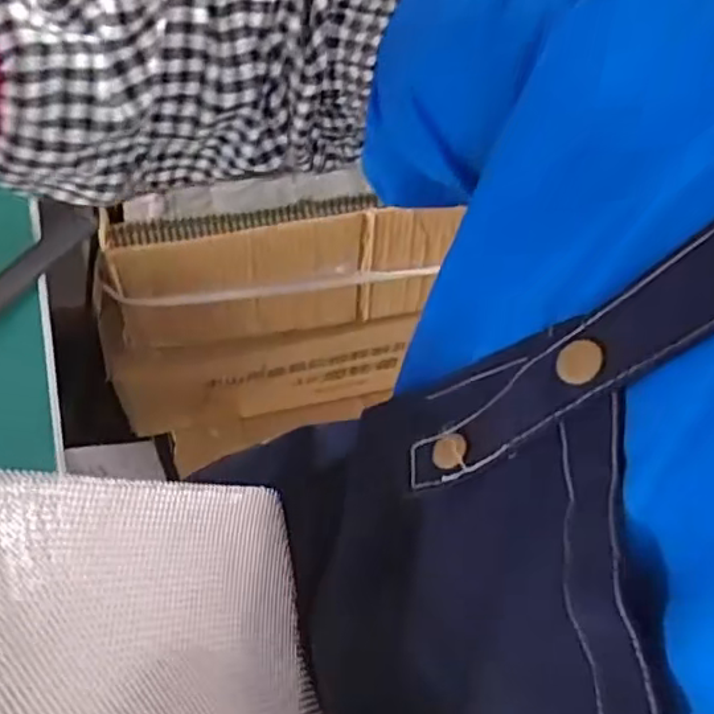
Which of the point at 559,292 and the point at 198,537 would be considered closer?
the point at 559,292

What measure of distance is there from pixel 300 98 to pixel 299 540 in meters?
0.33

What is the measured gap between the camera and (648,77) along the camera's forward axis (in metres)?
0.25

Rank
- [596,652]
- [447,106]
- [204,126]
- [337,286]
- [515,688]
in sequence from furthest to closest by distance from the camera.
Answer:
[337,286], [204,126], [447,106], [515,688], [596,652]

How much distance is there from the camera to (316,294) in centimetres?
74.1

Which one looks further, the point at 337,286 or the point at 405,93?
the point at 337,286

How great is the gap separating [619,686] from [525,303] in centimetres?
14.0

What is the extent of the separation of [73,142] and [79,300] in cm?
80.3

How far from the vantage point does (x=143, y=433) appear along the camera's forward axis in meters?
0.93

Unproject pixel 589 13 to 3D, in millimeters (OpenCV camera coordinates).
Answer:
(71, -107, 268)

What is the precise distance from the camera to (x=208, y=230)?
0.67m

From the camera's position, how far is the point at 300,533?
1.822ft

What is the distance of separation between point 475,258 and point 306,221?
39.3cm

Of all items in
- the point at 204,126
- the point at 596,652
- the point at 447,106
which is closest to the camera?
the point at 596,652

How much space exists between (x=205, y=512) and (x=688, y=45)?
38.7 centimetres

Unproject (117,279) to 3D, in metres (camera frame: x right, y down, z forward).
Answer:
(-0.223, -0.069, 0.671)

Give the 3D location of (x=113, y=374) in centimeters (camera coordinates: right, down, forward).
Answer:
(-27.0, 2.1, 78.7)

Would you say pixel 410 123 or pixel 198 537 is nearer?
pixel 410 123

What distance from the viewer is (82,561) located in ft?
1.32

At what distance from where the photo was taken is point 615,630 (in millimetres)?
241

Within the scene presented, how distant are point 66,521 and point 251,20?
0.902 ft

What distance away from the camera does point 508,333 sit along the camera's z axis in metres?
0.31

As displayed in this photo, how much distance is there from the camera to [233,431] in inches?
37.61
